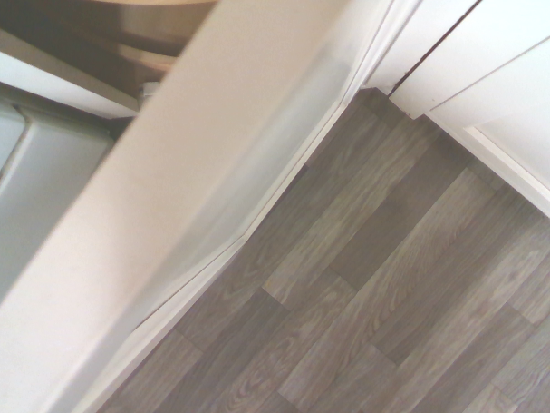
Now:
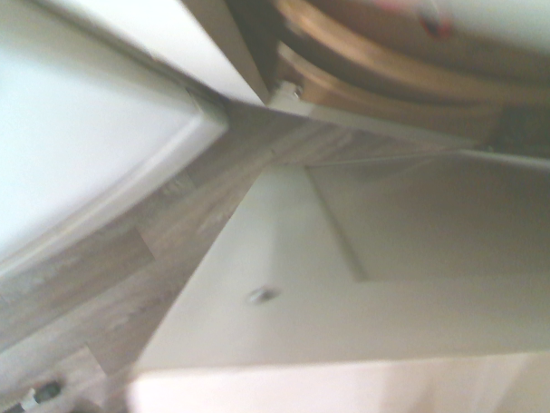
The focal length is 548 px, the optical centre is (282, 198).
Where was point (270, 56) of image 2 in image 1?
[120, 61]
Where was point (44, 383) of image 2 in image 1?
out of view
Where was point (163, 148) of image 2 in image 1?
[8, 165]
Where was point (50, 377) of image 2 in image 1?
out of view
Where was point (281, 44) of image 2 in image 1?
[120, 44]
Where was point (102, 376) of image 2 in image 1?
out of view
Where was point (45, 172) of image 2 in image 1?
out of view
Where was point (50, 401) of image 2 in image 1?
out of view
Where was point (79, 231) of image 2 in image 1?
out of view
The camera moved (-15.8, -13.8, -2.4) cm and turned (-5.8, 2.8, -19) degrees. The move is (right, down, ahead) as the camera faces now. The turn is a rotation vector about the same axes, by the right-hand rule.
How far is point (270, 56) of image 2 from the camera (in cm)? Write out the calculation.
In image 1: (120, 61)
Lens distortion: small
Without the rotation = (120, 61) rotated by (5.8, -2.8, 19) degrees = (150, -54)
Parallax in x = 150 - 270 = -120 px
Pixels from centre = 150 - 282 = -132 px
Depth = (focal length * move right - pixels from centre * move ahead) / parallax = (548 * (-15.8) - (-132) * (-2.4)) / (-120) = (-8658.4 - 316.8) / (-120) = -8975.2 / (-120) = 74.8 cm
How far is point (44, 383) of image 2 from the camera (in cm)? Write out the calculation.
In image 1: out of view, so can't triangulate
Estimated depth: about 95.8 cm
